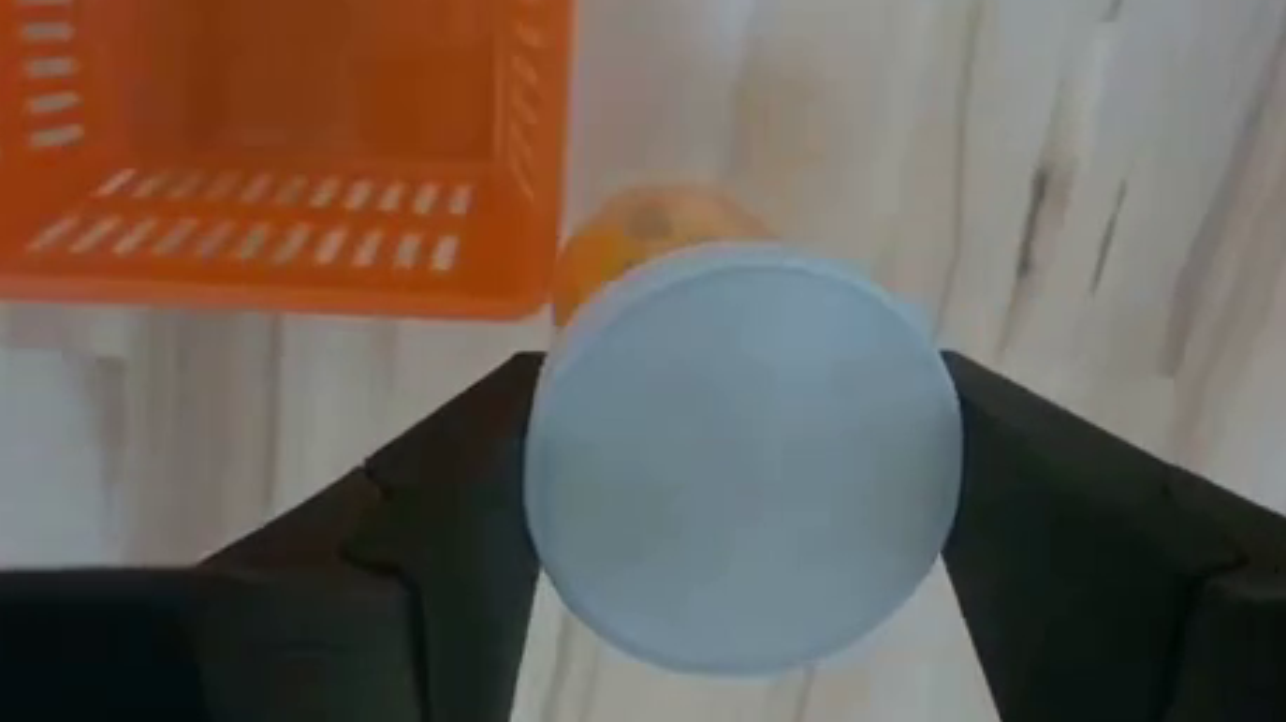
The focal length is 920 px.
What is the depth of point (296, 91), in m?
0.199
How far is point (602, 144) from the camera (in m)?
0.210
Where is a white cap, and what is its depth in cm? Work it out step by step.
Pixel: (748, 431)
Endpoints: (744, 245), (744, 672)
Size in the image = 672 - 245 = 427 px
Physical size ≈ 4.4 cm
Distance = focal length * physical size / size in the image = 920 * 4.4 / 427 = 9.5 cm
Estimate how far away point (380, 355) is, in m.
0.218
